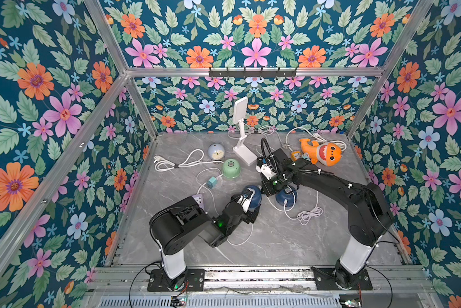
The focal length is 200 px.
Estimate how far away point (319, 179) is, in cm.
58.2
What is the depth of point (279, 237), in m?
0.852
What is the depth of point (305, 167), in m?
0.641
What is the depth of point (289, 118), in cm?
119.0
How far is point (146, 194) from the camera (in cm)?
97.2
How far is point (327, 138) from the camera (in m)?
1.210
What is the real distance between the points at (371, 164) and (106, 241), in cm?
130.9
